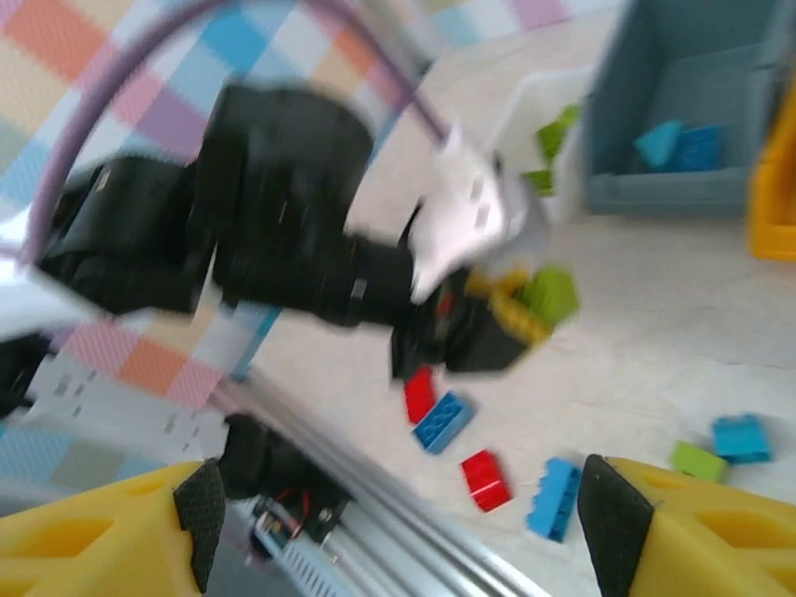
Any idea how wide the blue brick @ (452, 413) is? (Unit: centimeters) ~3.7cm
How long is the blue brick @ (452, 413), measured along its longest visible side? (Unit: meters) ~0.066m
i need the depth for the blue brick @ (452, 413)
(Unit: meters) ~0.512m
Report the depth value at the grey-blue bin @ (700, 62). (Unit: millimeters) ~547mm
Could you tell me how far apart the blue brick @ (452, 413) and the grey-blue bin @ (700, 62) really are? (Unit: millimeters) ~483mm
